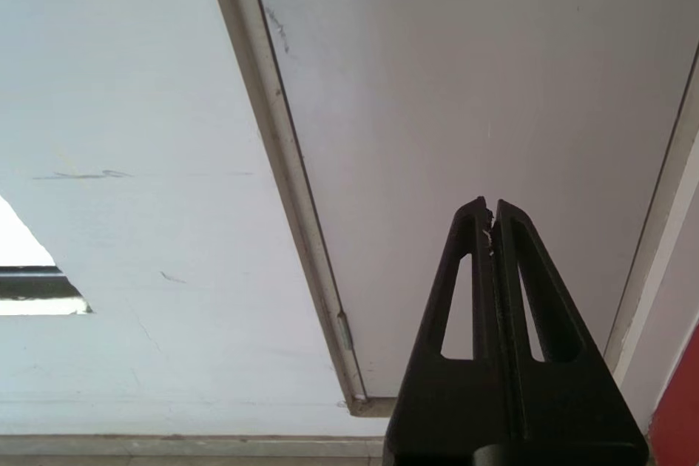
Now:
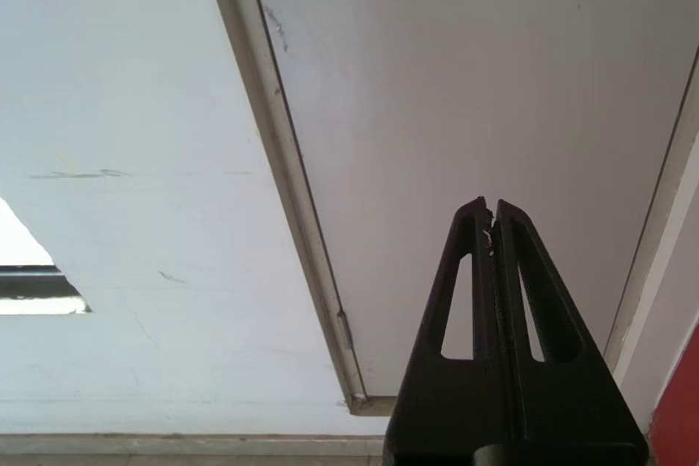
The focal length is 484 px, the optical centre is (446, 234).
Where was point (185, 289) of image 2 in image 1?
[186, 290]
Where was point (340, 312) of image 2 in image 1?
[340, 313]
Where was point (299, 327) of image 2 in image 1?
[300, 328]
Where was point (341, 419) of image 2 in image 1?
[341, 419]
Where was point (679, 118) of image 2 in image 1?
[678, 119]
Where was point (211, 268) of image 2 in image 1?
[212, 268]
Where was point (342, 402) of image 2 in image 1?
[342, 403]
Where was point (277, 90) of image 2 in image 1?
[278, 91]
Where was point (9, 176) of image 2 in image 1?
[12, 177]
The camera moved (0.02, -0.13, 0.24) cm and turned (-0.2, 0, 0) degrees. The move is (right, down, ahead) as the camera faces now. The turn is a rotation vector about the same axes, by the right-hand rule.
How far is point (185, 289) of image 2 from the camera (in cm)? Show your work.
Same point in image 1: (186, 290)
Lens distortion: small
With the camera's turn undone = (186, 290) rotated by (0.2, 0, 0) degrees = (186, 288)
Parallax in x = 186 - 185 = 1 px, too small to triangulate
Depth ~ 82.6 cm
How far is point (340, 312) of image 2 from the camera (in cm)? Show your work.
Same point in image 1: (340, 313)
Lens distortion: small
With the camera's turn undone = (340, 313) rotated by (0.2, 0, 0) degrees = (340, 311)
Parallax in y = 311 - 312 = -1 px, too small to triangulate
Depth ~ 90.0 cm
